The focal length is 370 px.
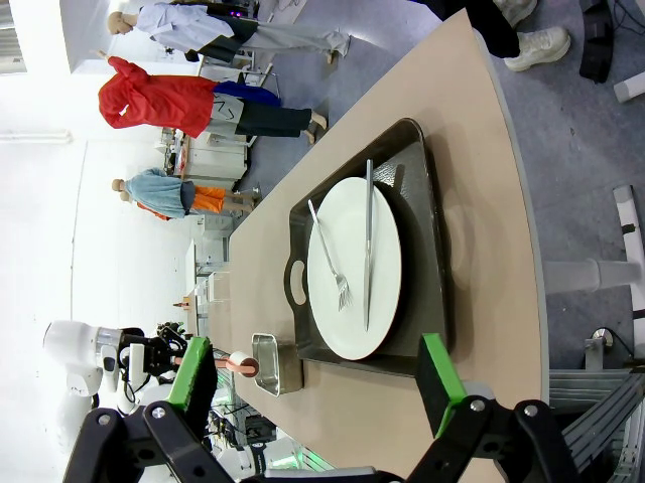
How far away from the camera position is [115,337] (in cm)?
59.9

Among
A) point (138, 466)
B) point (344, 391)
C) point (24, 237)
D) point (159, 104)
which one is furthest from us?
point (24, 237)

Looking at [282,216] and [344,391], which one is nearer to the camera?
[344,391]

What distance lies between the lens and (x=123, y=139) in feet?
15.184

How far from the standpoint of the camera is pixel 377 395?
473mm

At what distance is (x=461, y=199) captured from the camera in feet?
1.181

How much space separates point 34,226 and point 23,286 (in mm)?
815

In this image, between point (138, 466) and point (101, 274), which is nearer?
point (138, 466)

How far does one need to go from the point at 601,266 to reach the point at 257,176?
3.501 metres

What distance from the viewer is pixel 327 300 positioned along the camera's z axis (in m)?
0.580

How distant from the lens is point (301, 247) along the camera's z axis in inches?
27.54

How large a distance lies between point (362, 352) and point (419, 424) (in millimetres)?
126

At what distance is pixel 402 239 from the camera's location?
43.9cm

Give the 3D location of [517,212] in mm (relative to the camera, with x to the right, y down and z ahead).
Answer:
(174, -32, 295)

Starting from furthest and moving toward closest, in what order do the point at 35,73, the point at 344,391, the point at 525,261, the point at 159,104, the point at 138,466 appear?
the point at 35,73, the point at 159,104, the point at 344,391, the point at 525,261, the point at 138,466

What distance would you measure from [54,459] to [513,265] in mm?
5482

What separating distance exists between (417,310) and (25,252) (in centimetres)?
522.1

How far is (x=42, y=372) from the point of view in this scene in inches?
137.53

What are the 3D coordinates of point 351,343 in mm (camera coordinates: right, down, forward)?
(39, 136, 507)

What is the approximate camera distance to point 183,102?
202.2 centimetres

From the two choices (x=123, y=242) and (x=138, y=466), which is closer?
(x=138, y=466)

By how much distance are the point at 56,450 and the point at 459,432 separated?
5.431m

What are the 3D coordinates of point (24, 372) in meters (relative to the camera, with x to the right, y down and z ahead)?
(-3.848, 1.604, 3.350)
